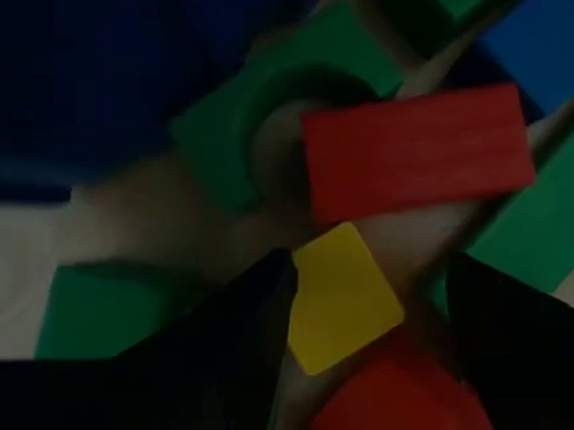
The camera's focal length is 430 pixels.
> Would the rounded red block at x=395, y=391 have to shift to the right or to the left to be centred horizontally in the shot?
left
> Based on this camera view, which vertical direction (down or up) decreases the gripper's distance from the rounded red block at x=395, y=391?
down
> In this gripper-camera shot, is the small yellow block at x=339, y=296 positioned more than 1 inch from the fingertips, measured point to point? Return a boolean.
false
